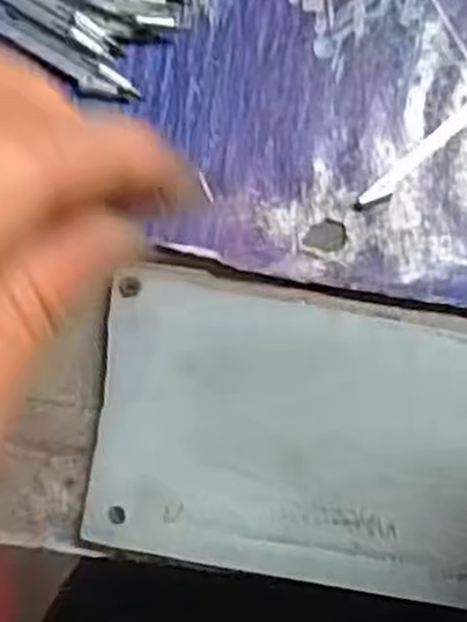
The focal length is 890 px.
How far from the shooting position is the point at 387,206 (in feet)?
1.03

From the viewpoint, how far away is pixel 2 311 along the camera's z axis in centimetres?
18.1

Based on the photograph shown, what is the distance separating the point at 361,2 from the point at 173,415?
0.16 metres

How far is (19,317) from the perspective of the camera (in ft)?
0.60

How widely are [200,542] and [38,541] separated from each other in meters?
0.06

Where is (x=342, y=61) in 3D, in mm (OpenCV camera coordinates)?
(39, -89, 324)

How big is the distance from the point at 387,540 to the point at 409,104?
0.15m

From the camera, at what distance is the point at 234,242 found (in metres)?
0.31

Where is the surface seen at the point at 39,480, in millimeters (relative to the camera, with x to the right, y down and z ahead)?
(-67, 59, 309)

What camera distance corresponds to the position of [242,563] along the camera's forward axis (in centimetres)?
29.5

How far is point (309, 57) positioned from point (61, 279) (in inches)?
6.80

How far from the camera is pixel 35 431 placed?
1.018ft

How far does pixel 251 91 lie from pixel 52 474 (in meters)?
0.15

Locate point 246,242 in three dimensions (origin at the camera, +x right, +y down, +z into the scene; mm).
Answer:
(5, -24, 315)

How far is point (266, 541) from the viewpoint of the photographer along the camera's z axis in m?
0.29

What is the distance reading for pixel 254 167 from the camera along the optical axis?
0.32 metres

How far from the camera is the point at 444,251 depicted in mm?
313

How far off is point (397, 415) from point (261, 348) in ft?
0.17
